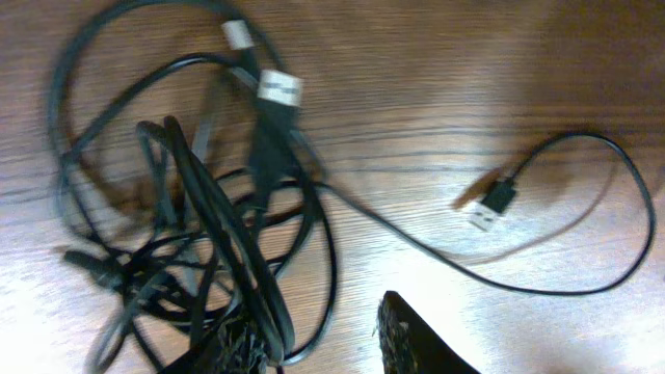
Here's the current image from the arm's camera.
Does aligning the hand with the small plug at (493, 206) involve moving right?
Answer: Yep
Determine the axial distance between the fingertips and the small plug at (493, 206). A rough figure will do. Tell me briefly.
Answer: 104 millimetres from the fingertips.
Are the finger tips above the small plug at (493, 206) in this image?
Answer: Nope.
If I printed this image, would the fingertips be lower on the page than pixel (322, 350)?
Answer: Nope.
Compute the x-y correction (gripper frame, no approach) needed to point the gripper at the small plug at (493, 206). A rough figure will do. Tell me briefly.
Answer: It's 95 millimetres to the right and 25 millimetres down.
